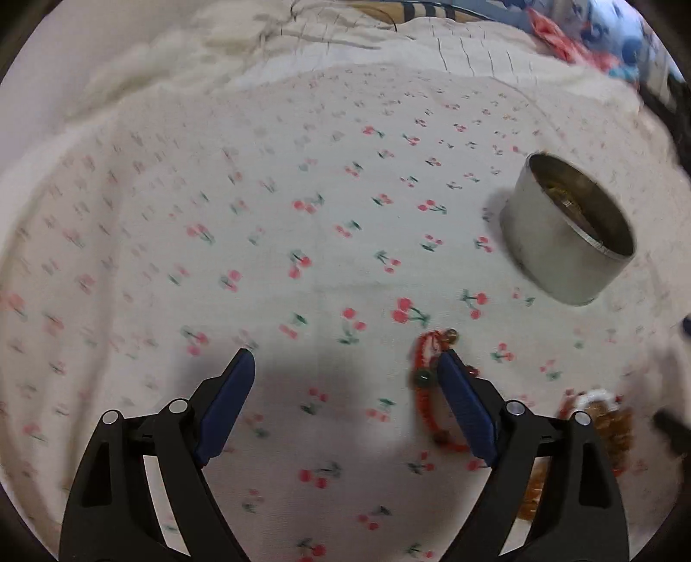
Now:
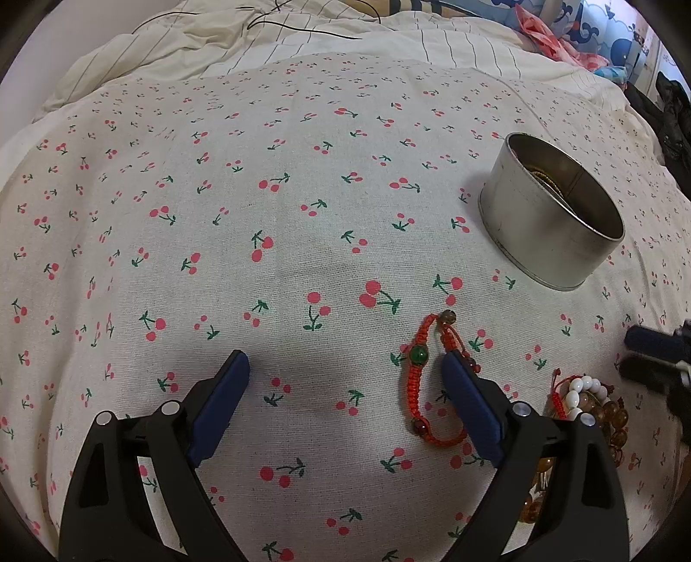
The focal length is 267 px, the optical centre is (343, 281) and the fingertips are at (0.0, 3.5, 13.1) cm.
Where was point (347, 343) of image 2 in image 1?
[381, 356]
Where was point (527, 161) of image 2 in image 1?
[547, 177]
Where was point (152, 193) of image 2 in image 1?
[186, 211]
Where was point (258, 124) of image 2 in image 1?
[288, 143]
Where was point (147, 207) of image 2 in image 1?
[183, 225]
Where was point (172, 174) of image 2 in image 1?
[206, 192]
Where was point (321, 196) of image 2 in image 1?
[354, 218]
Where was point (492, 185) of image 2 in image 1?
[513, 206]
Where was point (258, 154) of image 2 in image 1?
[290, 175]
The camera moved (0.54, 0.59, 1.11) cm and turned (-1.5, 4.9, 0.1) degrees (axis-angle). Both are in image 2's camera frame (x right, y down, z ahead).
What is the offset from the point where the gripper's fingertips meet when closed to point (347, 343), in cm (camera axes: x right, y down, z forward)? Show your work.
Match in image 1: (381, 356)
Lens distortion: too large to triangulate
Depth ≈ 11.3 cm
Right of the camera = (x - centre x) × depth / focal length = (347 - 343) × 11.3 / 267 = 0.2 cm
Down from the camera = (y - centre y) × depth / focal length = (343 - 281) × 11.3 / 267 = 2.6 cm
From the fingertips = (right, down, depth) - fingertips = (0.2, 2.6, 11.3) - (0.0, 3.5, 13.1) = (0.2, -0.9, -1.8) cm
Between the fingers? maybe
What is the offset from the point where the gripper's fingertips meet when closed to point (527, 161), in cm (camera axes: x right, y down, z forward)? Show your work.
Match in image 1: (547, 177)
Lens distortion: too large to triangulate
Depth ≈ 14.5 cm
Right of the camera ≈ 13.4 cm
Down from the camera ≈ -8.7 cm
From the fingertips = (right, down, depth) - fingertips = (13.4, -8.7, 14.5) - (0.0, 3.5, 13.1) = (13.4, -12.2, 1.4) cm
Between the fingers? no
